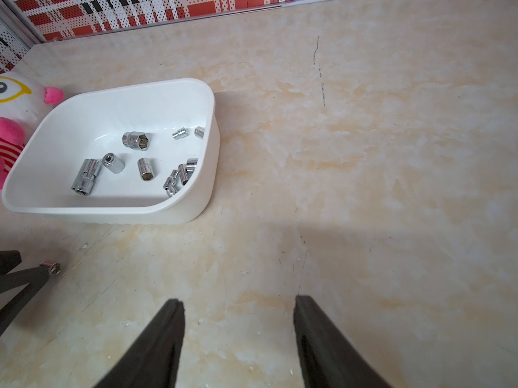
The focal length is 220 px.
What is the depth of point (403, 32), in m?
0.320
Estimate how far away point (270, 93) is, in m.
0.320
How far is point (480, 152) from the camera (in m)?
0.220
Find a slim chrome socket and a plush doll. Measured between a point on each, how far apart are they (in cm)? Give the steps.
Slim chrome socket: pixel (90, 168), depth ≈ 31.0 cm
Plush doll: pixel (8, 105), depth ≈ 33.1 cm
Difference in the image plane ≈ 16.6 cm
Depth difference = 33.1 − 31.0 = 2.1 cm
Straight-line distance = √(difference in the image plane² + depth difference²) = √(16.6² + 2.1²) = 16.7 cm
